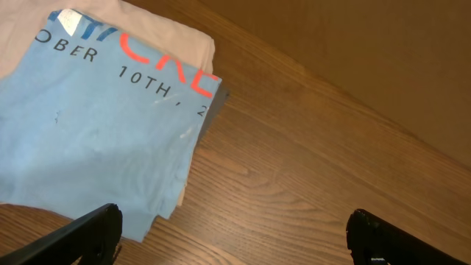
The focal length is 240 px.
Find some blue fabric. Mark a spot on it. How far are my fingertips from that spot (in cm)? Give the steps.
Where the fingertips would meet: pixel (233, 218), depth ≈ 9.5 cm
Blue fabric: pixel (98, 136), depth ≈ 26.5 cm
Ahead = object depth - fingertip depth = 26.5 - 9.5 = 17.0 cm
Right of the fingertips ≈ -15.2 cm
Down from the fingertips ≈ -3.0 cm
Distance = √(ahead² + right² + down²) = √(17.0² + (-15.2)² + (-3.0)²) = 23.0 cm
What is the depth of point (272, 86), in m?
0.452
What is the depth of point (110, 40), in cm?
27.8
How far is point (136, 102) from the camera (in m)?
0.277
